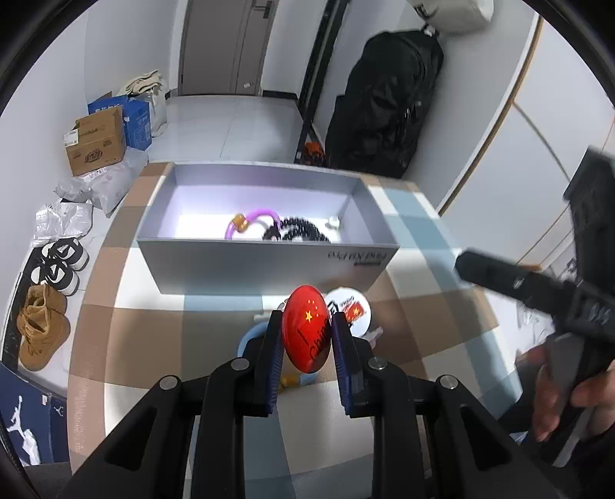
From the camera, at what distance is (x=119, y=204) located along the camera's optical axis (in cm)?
72.4

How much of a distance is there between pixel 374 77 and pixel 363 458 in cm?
61.1

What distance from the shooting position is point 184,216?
8.51 inches

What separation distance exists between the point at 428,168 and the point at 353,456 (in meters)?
0.547

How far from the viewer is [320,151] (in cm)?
111.3

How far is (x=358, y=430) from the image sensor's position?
13.2cm

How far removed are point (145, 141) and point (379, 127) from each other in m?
1.208

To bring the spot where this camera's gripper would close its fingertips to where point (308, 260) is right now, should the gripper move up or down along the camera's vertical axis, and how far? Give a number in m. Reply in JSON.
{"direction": "up", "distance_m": 0.036}

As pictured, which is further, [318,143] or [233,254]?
[318,143]

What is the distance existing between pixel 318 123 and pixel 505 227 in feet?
3.805

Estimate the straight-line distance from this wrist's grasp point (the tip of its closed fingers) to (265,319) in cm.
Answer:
5.5

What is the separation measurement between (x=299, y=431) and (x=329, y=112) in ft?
4.348

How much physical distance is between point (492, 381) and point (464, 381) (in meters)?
0.050

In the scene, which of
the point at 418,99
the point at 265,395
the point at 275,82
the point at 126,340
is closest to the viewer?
the point at 265,395

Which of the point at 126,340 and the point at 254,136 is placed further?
the point at 254,136

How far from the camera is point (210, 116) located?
138.1cm

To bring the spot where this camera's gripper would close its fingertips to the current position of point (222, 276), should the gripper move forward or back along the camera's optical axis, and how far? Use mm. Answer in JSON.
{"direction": "forward", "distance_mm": 26}

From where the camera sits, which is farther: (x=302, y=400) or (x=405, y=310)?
(x=405, y=310)

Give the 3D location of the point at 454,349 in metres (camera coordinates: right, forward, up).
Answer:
(0.144, 0.188, -0.086)

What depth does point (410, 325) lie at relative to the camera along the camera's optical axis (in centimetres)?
19.7

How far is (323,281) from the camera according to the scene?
18.3cm

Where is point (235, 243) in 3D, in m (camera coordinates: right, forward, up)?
(-0.042, 0.135, 0.011)

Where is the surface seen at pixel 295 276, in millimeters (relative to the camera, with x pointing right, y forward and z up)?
(-8, 171, -11)

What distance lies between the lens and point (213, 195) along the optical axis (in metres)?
0.208

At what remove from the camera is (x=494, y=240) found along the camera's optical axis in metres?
0.527

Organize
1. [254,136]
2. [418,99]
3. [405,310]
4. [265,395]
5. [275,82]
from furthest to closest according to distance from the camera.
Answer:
[275,82] > [254,136] > [418,99] > [405,310] > [265,395]

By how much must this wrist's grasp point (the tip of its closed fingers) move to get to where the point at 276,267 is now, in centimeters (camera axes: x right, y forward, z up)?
(-2.0, 2.8, 3.1)
